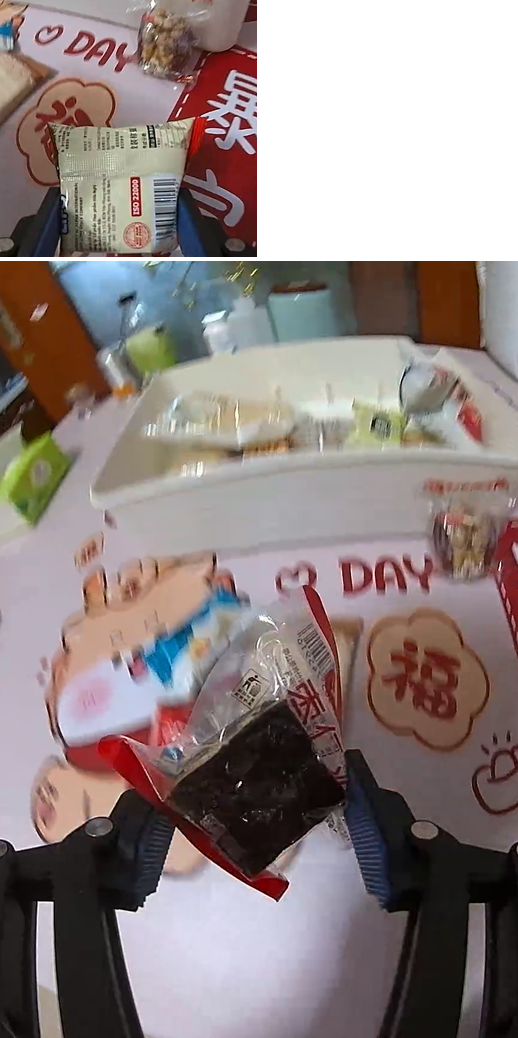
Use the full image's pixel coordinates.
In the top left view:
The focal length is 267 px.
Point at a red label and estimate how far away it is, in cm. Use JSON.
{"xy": [135, 196], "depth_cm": 10.6}
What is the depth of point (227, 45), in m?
0.195
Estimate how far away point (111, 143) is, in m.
0.114
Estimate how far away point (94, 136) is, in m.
0.115
